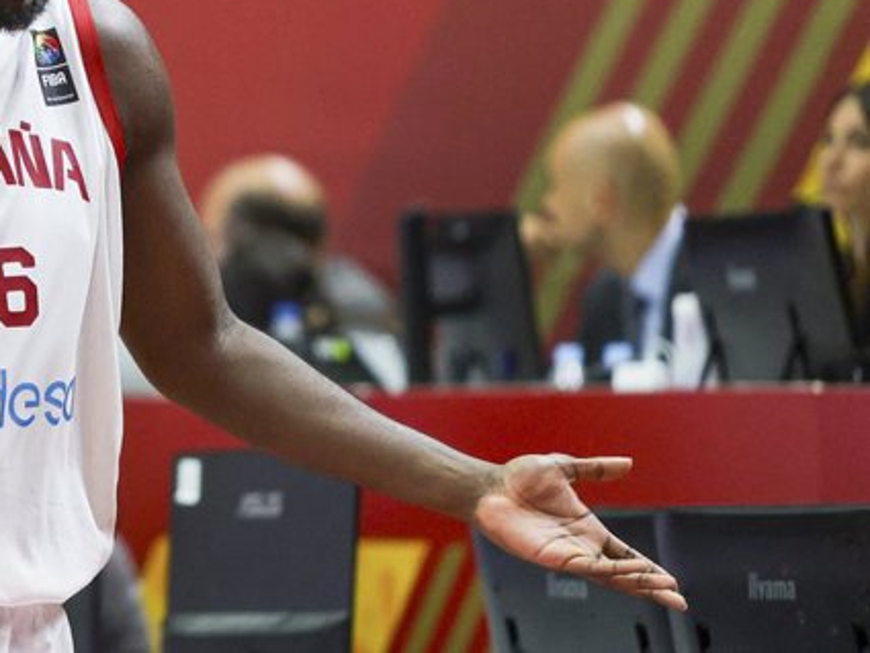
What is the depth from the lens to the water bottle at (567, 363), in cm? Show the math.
Opposite edges: (567, 341), (567, 390)
Real size parallel to the image plane ≈ 12.9 cm
Size in pixels = 390 - 341 = 49 px
Focal length ≈ 5090 px
Distance from the camera = focal length × real size / size in pixels = 5090 × 12.9 / 49 = 1340.0 cm
